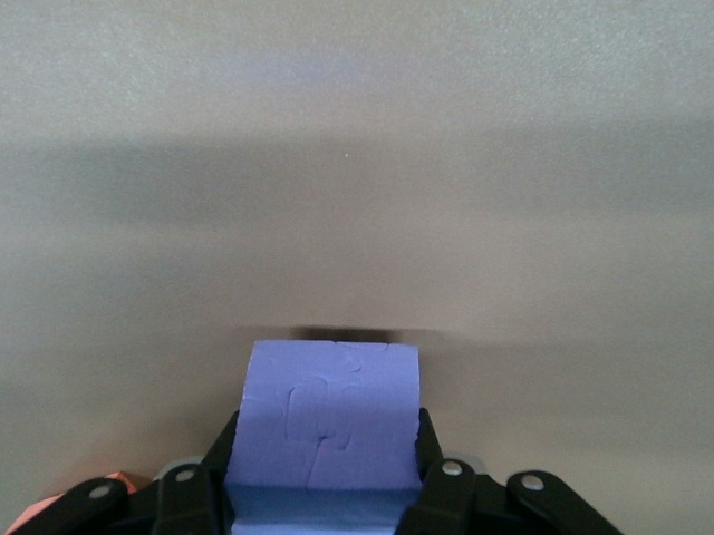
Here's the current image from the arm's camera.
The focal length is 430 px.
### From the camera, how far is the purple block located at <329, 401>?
14.0 centimeters

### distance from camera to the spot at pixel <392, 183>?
15.9 centimeters

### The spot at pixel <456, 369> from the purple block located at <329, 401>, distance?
6.9 centimeters

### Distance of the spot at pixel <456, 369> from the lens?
18.6 centimeters

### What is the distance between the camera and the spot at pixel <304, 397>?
14.1 centimeters

